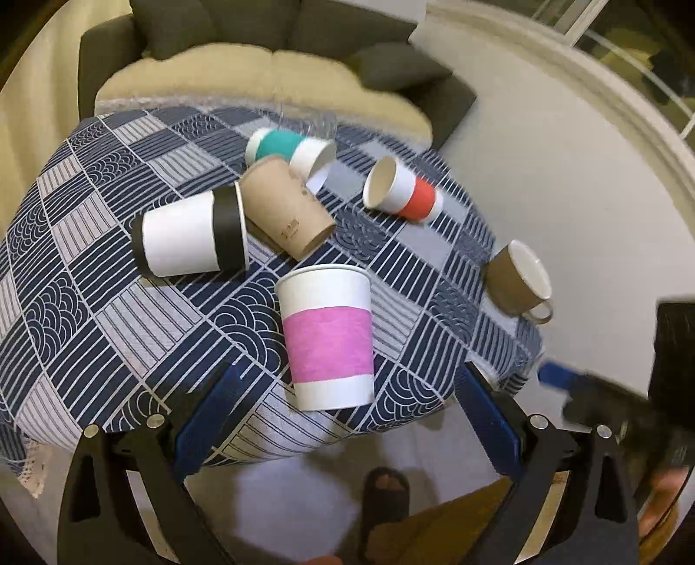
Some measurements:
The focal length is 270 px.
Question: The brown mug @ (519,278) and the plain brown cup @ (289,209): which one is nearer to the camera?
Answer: the plain brown cup

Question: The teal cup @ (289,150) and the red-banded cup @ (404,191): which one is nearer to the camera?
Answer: the teal cup

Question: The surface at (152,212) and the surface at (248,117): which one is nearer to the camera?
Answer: the surface at (152,212)

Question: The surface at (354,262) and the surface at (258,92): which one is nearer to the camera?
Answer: the surface at (354,262)

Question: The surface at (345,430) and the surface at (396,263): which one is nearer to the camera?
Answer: the surface at (345,430)

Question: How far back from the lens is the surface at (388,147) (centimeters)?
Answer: 47.0 cm

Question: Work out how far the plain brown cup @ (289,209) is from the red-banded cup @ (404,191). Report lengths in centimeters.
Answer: 15.2 cm

